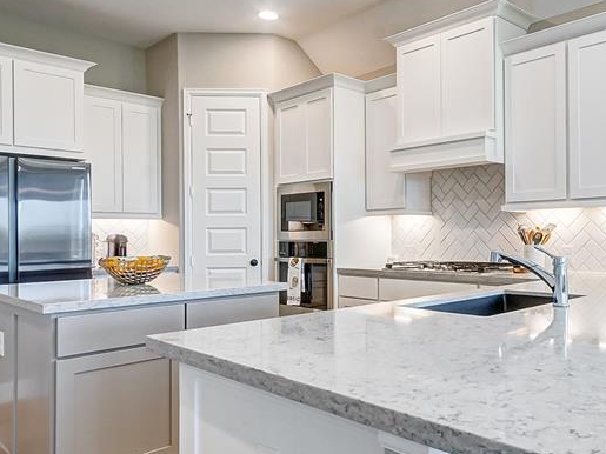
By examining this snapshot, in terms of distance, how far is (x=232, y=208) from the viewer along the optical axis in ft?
16.5

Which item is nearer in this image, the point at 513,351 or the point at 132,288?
the point at 513,351

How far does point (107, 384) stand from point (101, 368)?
0.25ft

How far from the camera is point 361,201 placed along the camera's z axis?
4466 mm

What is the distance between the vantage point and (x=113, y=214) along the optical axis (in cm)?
511

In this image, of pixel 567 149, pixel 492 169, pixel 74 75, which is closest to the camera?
pixel 567 149

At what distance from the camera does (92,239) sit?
4.99 m

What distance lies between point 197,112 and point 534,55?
2975 millimetres

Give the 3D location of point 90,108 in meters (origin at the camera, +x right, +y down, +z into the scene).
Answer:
(-1.74, -0.99, 5.05)

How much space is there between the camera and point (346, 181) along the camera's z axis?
14.4 ft

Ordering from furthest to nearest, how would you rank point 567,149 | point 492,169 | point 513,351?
point 492,169, point 567,149, point 513,351

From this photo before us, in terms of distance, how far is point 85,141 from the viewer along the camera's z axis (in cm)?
493

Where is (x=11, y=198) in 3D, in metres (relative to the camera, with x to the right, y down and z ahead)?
(-1.94, -0.19, 4.18)

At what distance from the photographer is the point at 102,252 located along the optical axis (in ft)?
17.2

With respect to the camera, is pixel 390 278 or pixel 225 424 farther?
pixel 390 278

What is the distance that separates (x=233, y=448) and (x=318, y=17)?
4075 millimetres

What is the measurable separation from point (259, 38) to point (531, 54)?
2.61 metres

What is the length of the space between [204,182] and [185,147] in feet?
1.13

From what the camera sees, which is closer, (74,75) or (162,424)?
(162,424)

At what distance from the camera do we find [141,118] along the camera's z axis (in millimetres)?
5309

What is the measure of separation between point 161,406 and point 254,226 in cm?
256

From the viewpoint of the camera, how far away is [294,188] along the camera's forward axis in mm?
4738

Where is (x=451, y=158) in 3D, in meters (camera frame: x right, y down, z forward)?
(1.01, -0.47, 3.59)
